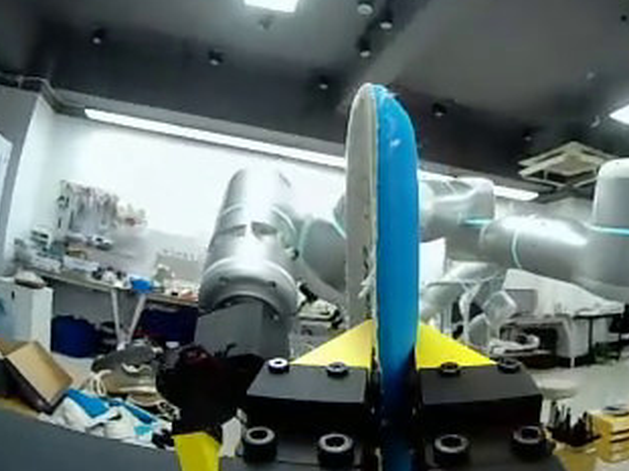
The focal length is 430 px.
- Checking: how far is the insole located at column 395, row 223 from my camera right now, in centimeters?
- About 9.7 cm
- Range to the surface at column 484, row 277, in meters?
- About 1.390 m
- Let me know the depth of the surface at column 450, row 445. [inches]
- About 2.8 in
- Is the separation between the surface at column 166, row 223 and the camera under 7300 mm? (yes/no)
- Yes
